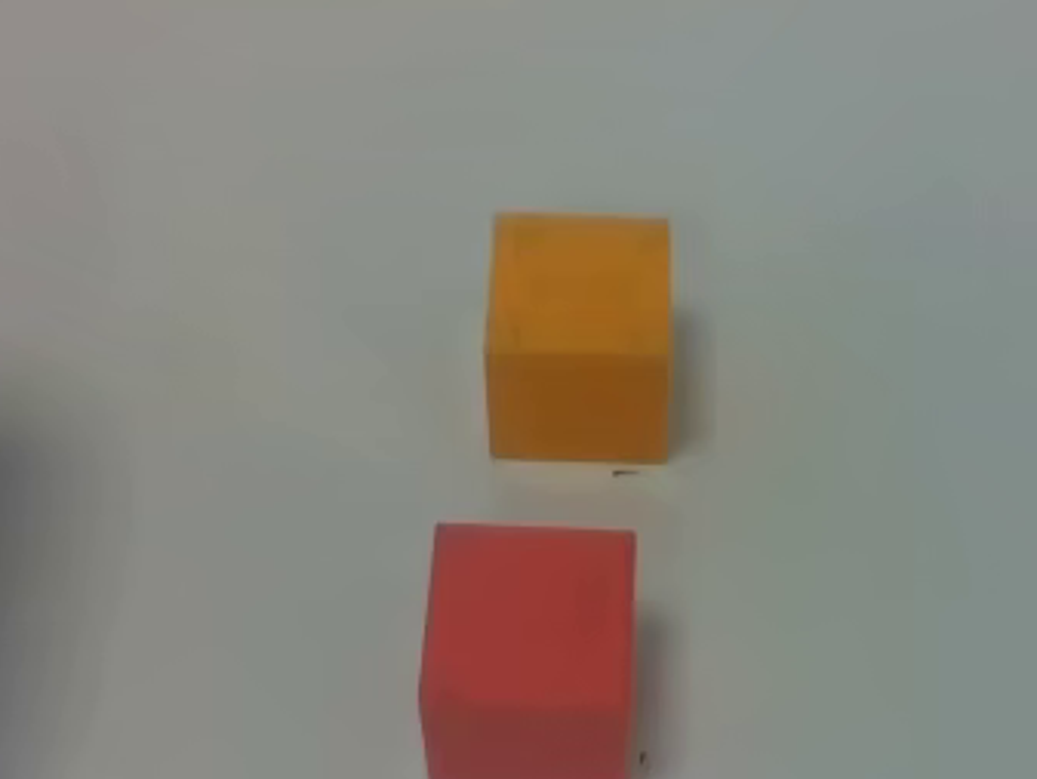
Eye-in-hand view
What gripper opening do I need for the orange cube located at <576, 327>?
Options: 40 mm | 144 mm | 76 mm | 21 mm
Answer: 40 mm
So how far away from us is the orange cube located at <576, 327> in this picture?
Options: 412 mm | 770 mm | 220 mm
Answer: 412 mm
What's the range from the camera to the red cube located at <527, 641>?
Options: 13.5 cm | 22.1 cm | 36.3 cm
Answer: 36.3 cm
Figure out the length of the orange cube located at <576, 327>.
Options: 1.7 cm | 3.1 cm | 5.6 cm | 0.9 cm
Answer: 5.6 cm
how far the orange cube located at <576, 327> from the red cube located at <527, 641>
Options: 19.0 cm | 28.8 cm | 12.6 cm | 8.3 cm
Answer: 8.3 cm
